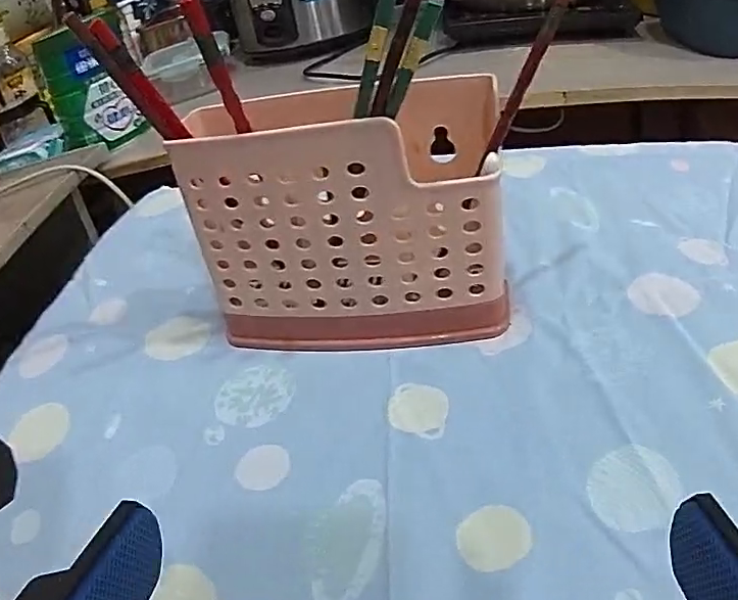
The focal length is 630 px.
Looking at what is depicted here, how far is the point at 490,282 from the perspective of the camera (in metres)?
0.365

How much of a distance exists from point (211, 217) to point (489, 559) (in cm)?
23.9

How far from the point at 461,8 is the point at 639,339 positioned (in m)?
0.681

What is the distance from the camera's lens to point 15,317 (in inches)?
28.63

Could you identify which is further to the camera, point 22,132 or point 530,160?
point 22,132

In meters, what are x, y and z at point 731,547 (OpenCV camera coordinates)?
(0.057, 0.039, 0.083)

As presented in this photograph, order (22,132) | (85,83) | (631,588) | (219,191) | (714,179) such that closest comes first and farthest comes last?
(631,588)
(219,191)
(714,179)
(85,83)
(22,132)

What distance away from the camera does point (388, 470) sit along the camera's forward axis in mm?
309

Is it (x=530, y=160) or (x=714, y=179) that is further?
(x=530, y=160)

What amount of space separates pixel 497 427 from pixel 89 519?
0.754ft

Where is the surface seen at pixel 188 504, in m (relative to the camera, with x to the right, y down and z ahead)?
(-0.097, 0.106, 0.313)

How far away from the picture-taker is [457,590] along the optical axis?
0.248 metres

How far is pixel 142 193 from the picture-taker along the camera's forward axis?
78.6 centimetres

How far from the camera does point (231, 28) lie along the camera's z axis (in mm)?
1127

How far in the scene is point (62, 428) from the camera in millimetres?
376

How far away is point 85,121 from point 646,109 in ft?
2.332

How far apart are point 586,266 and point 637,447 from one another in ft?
0.528

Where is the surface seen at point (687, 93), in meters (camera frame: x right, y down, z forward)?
(0.351, -0.236, 0.618)

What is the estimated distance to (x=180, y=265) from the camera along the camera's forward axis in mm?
511

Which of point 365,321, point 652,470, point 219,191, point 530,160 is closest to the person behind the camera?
point 652,470

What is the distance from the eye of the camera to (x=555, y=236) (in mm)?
450

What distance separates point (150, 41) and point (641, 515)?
3.757 feet

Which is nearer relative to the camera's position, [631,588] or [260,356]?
[631,588]
